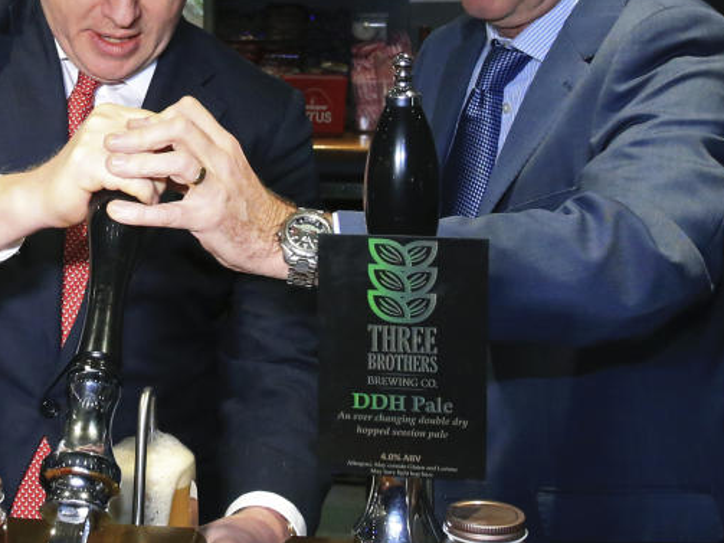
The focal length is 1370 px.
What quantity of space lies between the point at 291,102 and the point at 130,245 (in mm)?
693

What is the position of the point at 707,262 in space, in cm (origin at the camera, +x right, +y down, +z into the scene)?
(37, -1, 146)

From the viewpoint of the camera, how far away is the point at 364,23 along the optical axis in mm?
5366

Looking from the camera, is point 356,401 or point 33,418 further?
point 33,418

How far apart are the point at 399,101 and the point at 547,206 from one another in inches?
18.8

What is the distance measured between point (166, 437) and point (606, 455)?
1.82 ft

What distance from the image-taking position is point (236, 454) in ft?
5.93

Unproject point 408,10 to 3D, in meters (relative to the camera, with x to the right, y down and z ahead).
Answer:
(0.19, -1.05, 5.50)

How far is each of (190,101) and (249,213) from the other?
127 mm

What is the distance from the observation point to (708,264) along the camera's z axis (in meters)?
1.47

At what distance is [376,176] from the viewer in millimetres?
1110

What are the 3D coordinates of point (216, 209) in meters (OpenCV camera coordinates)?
(-0.14, -0.06, 1.32)

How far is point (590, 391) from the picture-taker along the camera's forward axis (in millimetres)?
1694

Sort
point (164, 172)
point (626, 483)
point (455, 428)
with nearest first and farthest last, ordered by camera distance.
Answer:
1. point (455, 428)
2. point (164, 172)
3. point (626, 483)

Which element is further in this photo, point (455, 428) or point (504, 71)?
point (504, 71)

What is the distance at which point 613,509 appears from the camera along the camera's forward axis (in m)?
1.69

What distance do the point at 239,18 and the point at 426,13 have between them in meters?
0.75

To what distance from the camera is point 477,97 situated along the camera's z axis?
194cm

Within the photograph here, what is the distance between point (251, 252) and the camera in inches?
53.0

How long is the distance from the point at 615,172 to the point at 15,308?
2.55ft

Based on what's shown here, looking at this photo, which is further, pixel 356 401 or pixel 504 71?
pixel 504 71

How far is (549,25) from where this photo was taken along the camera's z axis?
188cm

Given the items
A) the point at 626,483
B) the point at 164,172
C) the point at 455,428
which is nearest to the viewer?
the point at 455,428
